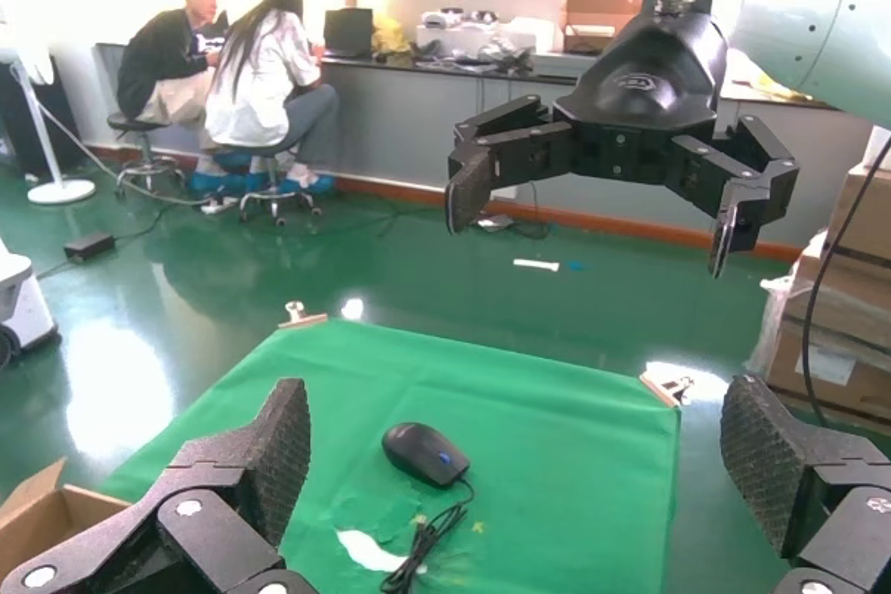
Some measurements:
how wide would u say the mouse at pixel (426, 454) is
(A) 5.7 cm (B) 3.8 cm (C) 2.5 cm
A
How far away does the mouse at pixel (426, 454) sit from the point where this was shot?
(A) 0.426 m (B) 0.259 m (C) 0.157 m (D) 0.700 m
D
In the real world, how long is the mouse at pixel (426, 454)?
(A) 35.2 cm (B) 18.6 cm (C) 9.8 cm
C
